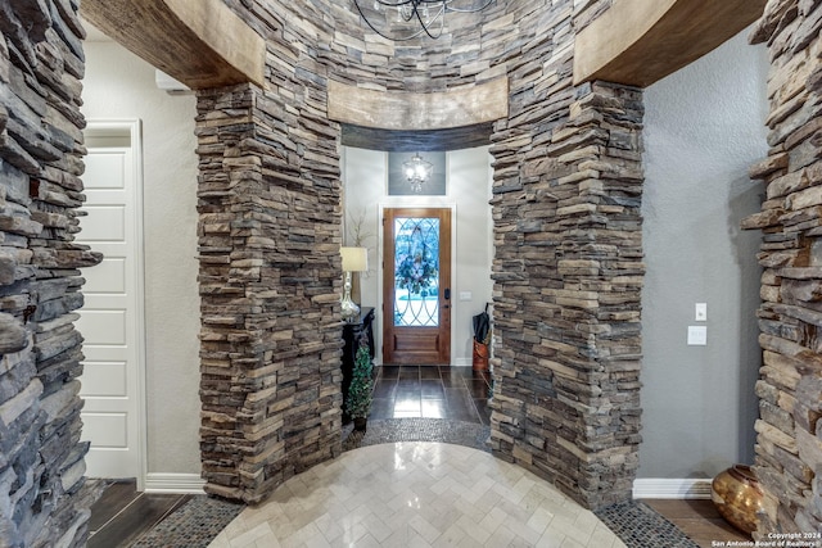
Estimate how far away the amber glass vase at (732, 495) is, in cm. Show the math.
Endpoints: (741, 464), (741, 532)
Real size: about 36.7 cm
Size in pixels = 532 - 464 = 68 px
Focal length: about 320 px
Depth = focal length * real size / size in pixels = 320 * 36.7 / 68 = 172.7 cm
